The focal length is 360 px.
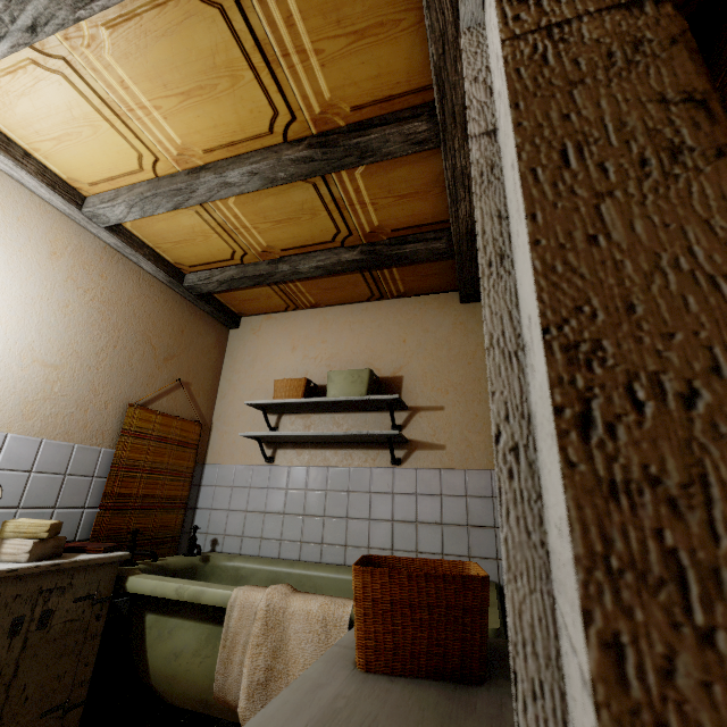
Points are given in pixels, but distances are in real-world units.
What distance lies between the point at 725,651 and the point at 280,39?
2.01 meters

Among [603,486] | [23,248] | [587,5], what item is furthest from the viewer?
[23,248]

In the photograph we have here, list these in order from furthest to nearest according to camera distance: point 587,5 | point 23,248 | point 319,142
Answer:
point 23,248 → point 319,142 → point 587,5

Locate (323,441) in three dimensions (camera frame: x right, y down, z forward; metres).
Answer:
(-0.32, 0.63, 2.92)

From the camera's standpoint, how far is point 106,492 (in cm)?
237

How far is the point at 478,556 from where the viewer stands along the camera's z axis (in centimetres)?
237

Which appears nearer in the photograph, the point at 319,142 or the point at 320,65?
the point at 320,65

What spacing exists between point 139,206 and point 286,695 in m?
2.49

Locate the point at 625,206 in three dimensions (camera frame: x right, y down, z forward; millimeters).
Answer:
(298, -179, 414)

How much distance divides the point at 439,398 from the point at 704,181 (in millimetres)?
2478

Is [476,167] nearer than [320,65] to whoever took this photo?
Yes

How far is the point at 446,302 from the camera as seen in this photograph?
309 cm

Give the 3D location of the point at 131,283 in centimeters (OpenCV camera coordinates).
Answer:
(-171, -59, 267)

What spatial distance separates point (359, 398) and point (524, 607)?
222 centimetres

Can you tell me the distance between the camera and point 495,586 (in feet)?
7.11

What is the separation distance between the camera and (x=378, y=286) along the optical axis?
10.1ft

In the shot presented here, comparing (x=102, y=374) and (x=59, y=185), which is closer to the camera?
(x=59, y=185)

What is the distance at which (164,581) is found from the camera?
1.88m

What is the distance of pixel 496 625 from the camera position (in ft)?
4.71

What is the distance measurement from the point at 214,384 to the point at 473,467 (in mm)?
2418

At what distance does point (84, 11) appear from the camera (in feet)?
4.29

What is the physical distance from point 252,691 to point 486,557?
153 centimetres

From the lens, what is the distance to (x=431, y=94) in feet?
5.32
